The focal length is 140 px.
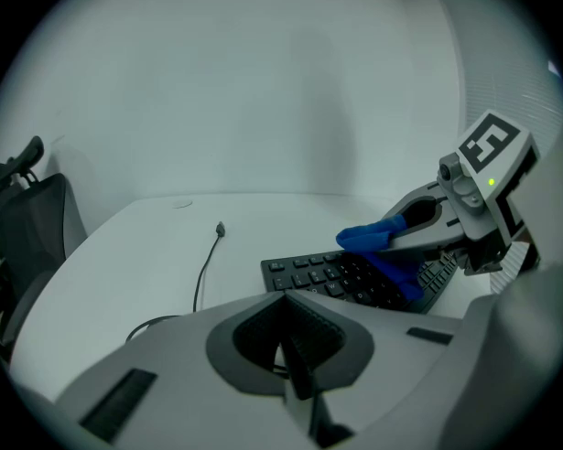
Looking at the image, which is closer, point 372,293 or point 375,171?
point 372,293

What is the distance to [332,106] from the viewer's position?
0.365 metres

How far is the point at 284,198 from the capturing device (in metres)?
0.411

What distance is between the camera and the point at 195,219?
0.255m

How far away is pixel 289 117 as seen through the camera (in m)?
0.358

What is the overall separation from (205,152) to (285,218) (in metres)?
0.305

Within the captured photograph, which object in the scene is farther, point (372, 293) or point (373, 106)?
point (373, 106)

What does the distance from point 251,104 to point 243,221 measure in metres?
0.341

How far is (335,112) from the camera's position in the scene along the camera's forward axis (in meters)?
0.377

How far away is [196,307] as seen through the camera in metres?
0.111

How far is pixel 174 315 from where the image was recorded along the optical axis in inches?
3.86

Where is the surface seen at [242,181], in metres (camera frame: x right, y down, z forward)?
(-0.125, -0.138, 0.418)

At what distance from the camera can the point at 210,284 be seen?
137mm

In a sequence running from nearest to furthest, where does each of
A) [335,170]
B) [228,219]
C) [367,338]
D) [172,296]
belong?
1. [367,338]
2. [172,296]
3. [228,219]
4. [335,170]

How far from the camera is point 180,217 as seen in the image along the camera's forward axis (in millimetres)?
256

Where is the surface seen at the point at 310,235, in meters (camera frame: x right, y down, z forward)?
(0.054, 0.019, 0.249)

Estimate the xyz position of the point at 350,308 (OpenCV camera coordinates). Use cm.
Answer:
(3.8, 4.7, 6.5)

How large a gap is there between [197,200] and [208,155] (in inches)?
5.43

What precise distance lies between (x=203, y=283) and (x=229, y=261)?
4.4 centimetres

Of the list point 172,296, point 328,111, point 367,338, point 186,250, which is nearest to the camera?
point 367,338

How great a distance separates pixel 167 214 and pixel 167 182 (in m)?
0.168

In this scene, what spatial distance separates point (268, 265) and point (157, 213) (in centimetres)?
30.2

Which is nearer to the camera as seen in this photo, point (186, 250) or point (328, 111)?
point (186, 250)
